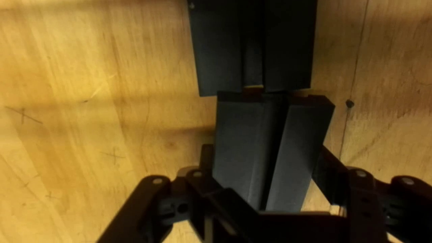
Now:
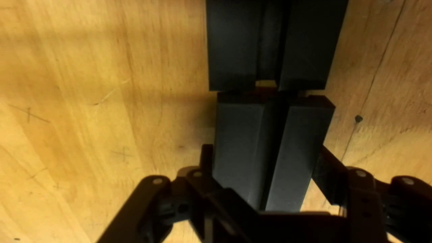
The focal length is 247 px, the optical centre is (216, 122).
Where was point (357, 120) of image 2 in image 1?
[348, 106]
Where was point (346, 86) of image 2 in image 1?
[330, 68]
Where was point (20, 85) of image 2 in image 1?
[15, 85]
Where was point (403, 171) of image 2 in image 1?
[409, 164]
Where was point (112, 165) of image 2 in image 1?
[103, 169]
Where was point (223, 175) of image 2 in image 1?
moved
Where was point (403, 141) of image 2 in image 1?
[403, 128]
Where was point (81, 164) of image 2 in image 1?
[73, 169]
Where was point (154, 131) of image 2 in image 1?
[143, 128]
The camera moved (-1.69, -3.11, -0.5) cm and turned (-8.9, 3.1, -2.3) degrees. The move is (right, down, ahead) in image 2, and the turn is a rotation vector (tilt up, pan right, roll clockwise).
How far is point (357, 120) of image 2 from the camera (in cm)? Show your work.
In image 1: (348, 106)
Lens distortion: small
Corrected for the turn = (348, 106) rotated by (8.9, -3.1, 2.3) degrees = (335, 73)
Parallax in y = 73 - 120 = -47 px
Pixels from centre = 73 - 122 = -49 px
Depth = (focal length · move down - pixels from centre · move ahead) / parallax = (247 · (-3.11) - (-49) · (-0.5)) / (-47) = (-768.17 - 24.5) / (-47) = -792.67 / (-47) = 16.9 cm
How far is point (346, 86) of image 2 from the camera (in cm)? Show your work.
In image 1: (330, 68)
Lens distortion: small
Corrected for the turn = (330, 68) rotated by (8.9, -3.1, 2.3) degrees = (322, 32)
Parallax in y = 32 - 86 = -54 px
Pixels from centre = 32 - 122 = -90 px
Depth = (focal length · move down - pixels from centre · move ahead) / parallax = (247 · (-3.11) - (-90) · (-0.5)) / (-54) = (-768.17 - 45) / (-54) = -813.17 / (-54) = 15.1 cm
